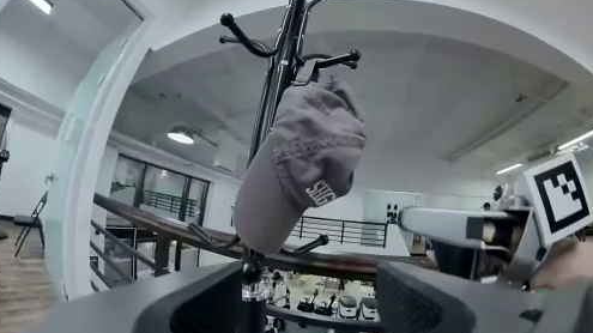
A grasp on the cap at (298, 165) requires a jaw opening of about 4 in.
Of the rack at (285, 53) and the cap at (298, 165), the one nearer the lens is the cap.
